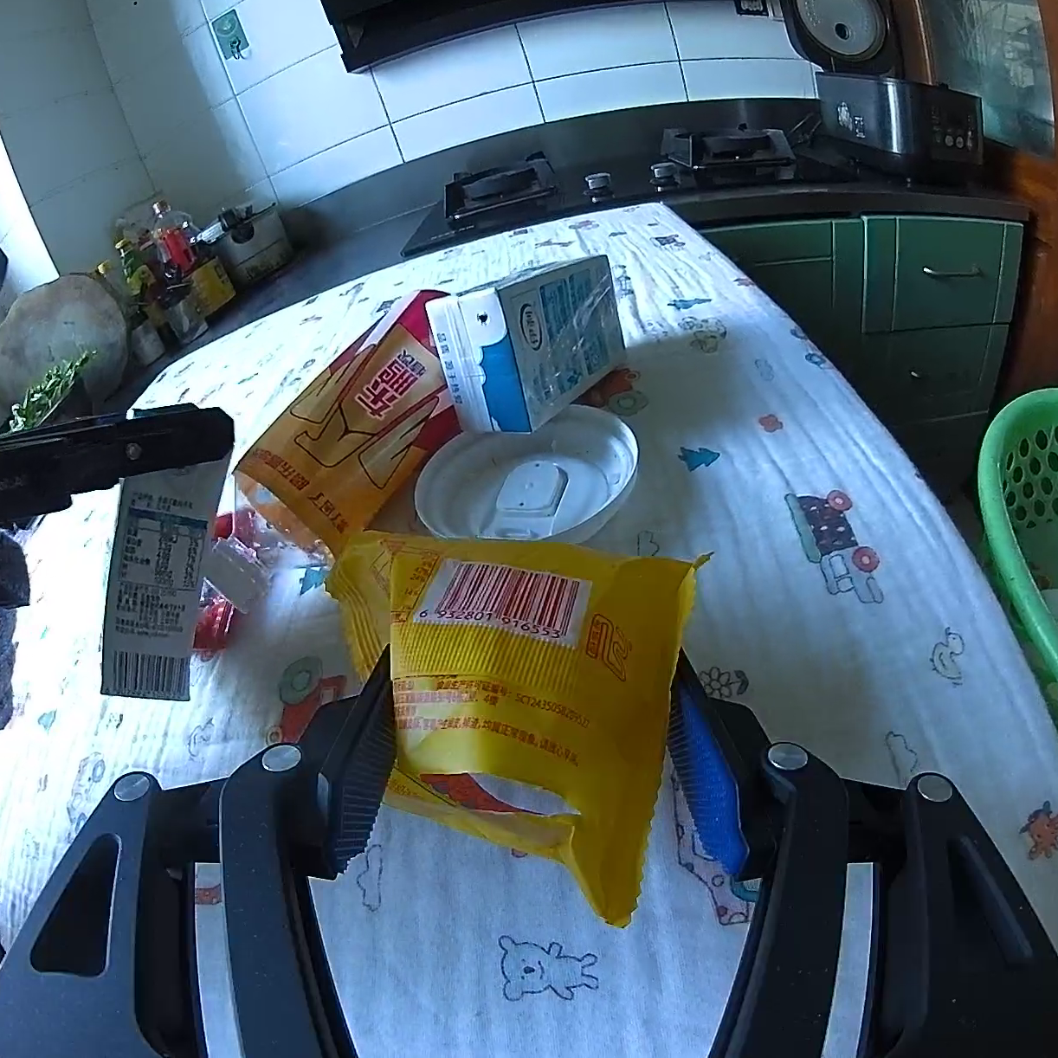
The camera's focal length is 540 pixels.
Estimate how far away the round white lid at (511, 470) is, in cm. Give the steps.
Real size ≈ 9.3 cm
Opposite edges: (424, 467), (635, 476)
Size in pixels = √((635 − 424)² + (476 − 467)²) = 211 px
Distance from the camera = focal length × real size ÷ size in pixels = 540 × 9.3 ÷ 211 = 23.8 cm
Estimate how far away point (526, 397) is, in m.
0.222
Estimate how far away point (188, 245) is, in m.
0.786
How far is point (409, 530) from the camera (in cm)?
23.8
